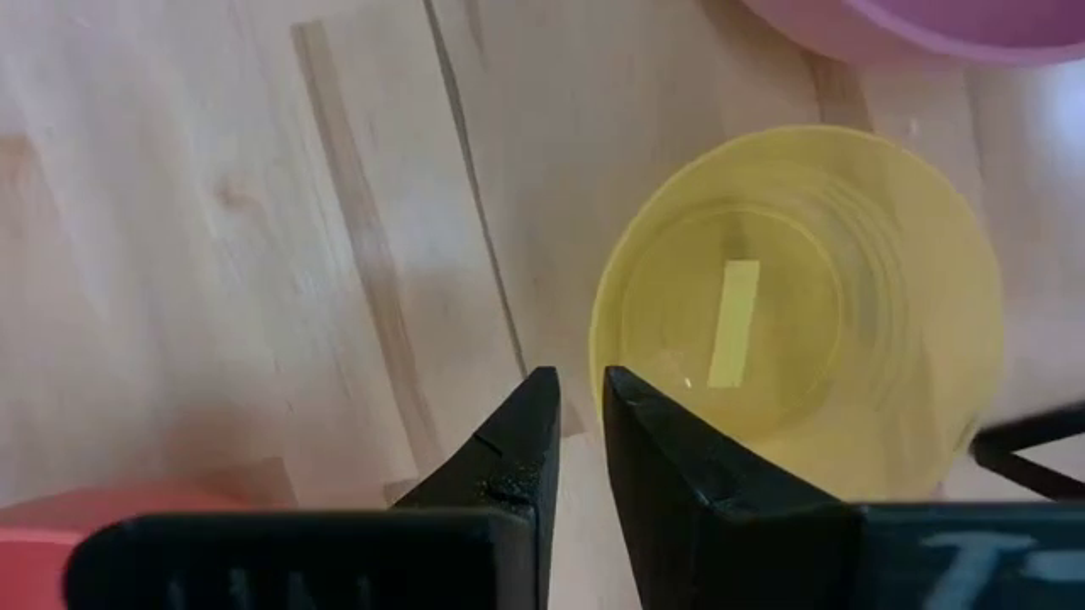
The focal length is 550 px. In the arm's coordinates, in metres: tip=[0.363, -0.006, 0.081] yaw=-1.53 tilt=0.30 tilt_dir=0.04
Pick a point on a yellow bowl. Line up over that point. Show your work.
Yellow bowl: at (797, 305)
Going straight down, the gripper lands at: (568, 347)
Error right in the picture ~ 0.082 m
Error up in the picture ~ 0.014 m
Picture right, in the arm's axes = (cos(yaw), sin(yaw)) = (cos(-1.53), sin(-1.53)) = (0.041, -0.999)
Picture up, in the arm's axes = (-sin(yaw), cos(yaw)) = (0.999, 0.041)
Move = error right * picture right + error up * picture up = 0.082 * (0.041, -0.999) + 0.014 * (0.999, 0.041) = (0.017, -0.081) m
Target = tip + move = (0.363, -0.006) + (0.017, -0.081) = (0.380, -0.087) m
Distance to move = sqrt(0.017**2 + (-0.081)**2) = 0.083 m
Already lined up (within 0.02 m)? 0.083 >= 0.02, so no
